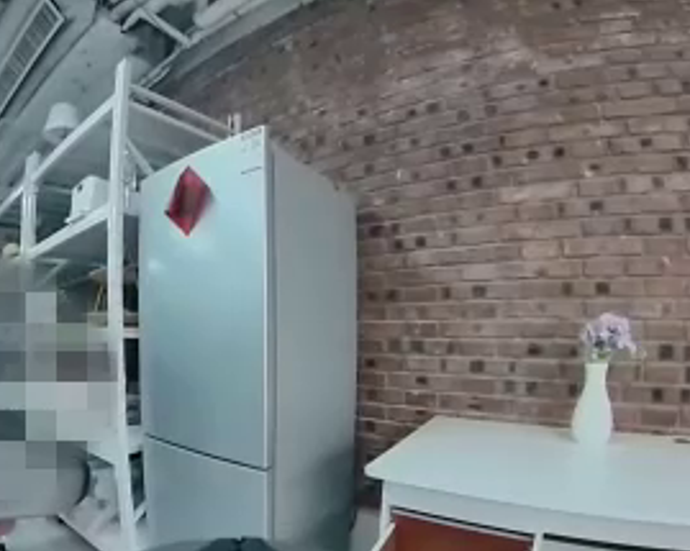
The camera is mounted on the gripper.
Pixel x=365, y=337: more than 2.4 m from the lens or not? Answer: No.
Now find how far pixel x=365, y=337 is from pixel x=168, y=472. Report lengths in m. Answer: The distance is about 0.83 m.
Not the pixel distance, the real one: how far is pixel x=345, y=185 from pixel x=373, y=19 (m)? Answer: Looks like 0.75 m.
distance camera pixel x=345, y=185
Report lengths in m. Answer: Looks like 1.55 m.
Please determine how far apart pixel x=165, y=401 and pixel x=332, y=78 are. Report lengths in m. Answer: approx 1.45 m
